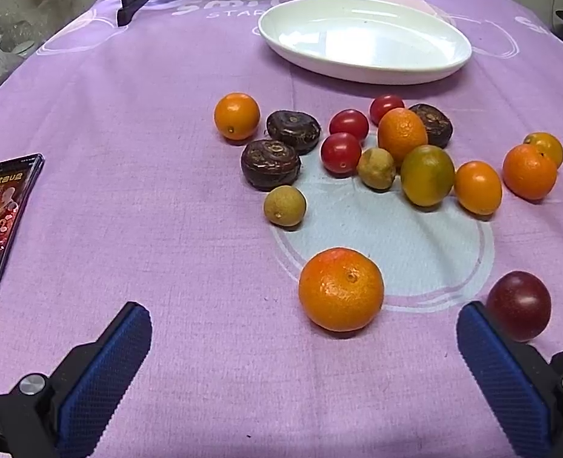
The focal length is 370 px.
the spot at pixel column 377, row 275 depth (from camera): 18.2 cm
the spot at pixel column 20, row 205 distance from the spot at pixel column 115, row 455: 20.6 cm
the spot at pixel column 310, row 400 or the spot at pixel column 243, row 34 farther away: The spot at pixel column 243, row 34
